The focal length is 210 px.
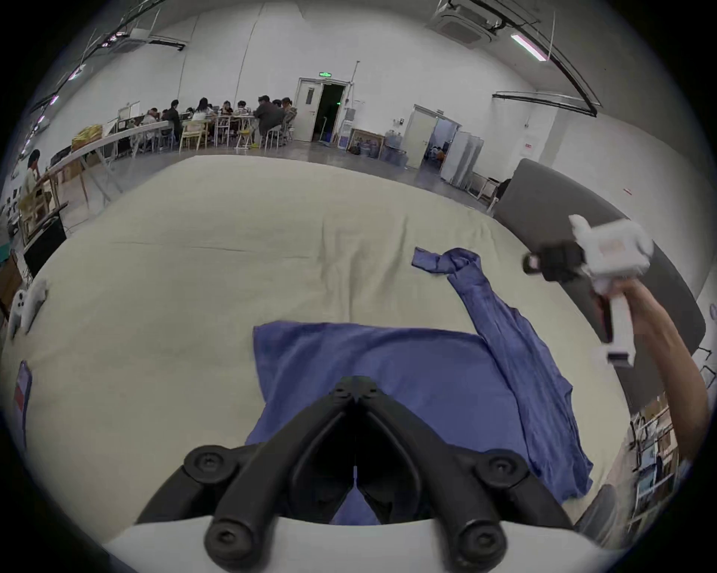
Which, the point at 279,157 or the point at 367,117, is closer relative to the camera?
the point at 279,157

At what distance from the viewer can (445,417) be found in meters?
0.20

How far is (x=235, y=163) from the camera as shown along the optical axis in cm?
76.9

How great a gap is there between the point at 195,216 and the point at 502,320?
71.9 centimetres

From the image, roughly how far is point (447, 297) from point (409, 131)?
7259mm

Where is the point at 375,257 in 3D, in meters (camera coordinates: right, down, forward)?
(0.035, -0.060, 0.425)

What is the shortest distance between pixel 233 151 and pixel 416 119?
17.752ft

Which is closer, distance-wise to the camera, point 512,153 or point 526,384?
point 526,384

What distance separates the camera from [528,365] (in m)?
0.29

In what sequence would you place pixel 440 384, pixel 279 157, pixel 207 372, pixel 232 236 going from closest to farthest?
pixel 207 372
pixel 440 384
pixel 232 236
pixel 279 157

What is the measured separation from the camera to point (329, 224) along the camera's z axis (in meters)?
0.48

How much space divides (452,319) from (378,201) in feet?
1.68

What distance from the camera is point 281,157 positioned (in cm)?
331.4

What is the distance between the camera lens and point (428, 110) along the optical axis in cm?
494.2

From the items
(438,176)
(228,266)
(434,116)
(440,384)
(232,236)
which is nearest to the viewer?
(440,384)

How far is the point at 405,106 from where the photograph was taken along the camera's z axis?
4.89 metres

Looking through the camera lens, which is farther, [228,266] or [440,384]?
[228,266]

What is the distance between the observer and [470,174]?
17.970 ft

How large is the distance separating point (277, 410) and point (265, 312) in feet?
0.43

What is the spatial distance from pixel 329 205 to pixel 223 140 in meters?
5.43

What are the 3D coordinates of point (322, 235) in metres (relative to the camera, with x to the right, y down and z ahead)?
(-0.076, -0.111, 0.439)

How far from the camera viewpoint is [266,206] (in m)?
0.48

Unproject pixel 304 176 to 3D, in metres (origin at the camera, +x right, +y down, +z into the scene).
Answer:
(-0.214, -0.441, 0.752)
